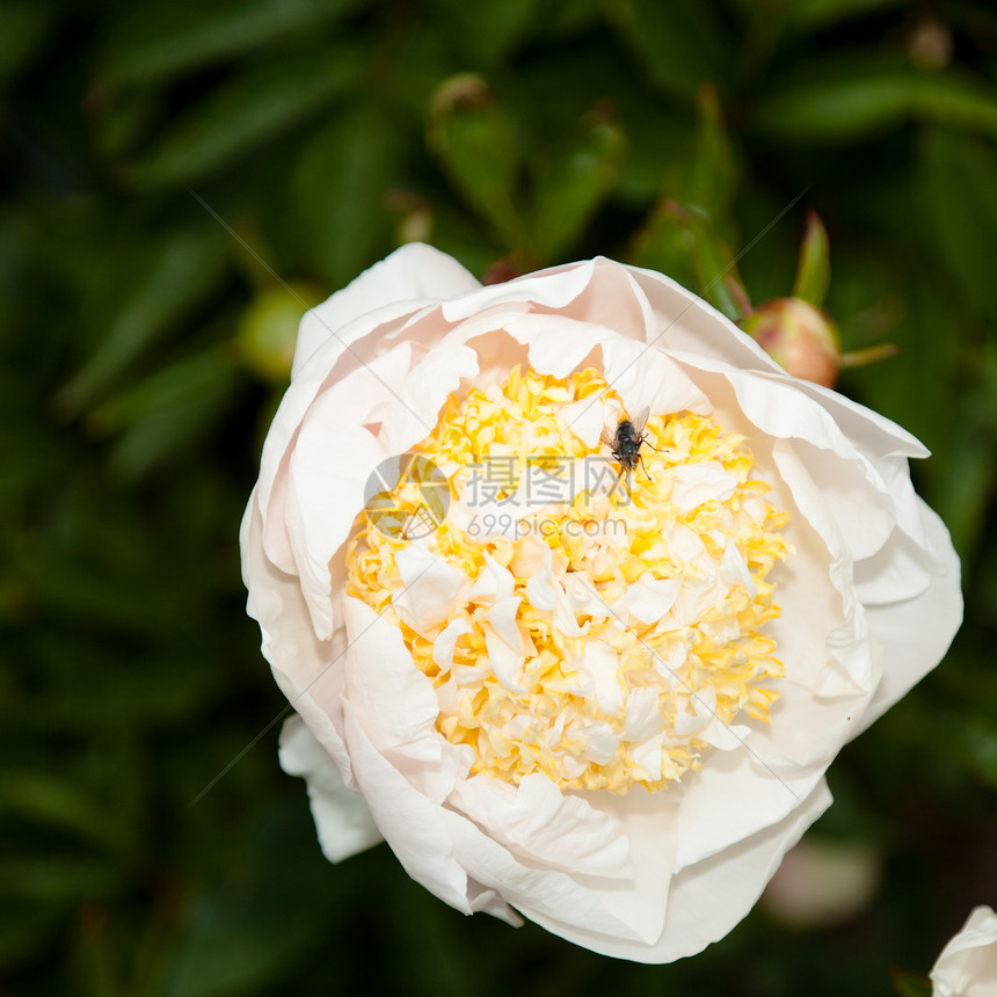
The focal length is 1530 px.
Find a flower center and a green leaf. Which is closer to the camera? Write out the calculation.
Flower center: at (583, 583), depth ≈ 24.5 cm
Green leaf: at (249, 115), depth ≈ 33.6 cm
Comparison: 24.5 < 33.6
Answer: flower center
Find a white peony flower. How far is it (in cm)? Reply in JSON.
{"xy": [577, 591], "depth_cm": 24.4}
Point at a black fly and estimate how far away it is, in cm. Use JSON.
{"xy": [628, 443], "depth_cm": 24.8}
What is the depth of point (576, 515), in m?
0.245
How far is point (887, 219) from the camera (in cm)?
34.1
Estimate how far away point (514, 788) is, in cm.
25.2
